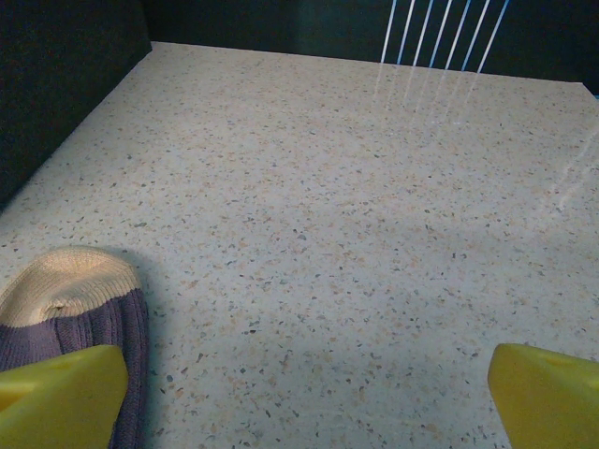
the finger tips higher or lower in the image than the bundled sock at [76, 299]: lower
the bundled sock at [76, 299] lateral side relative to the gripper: left
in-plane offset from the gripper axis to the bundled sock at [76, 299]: left 4.2 in / down 1.3 in
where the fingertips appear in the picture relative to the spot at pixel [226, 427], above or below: above
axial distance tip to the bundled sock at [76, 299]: 2.7 in
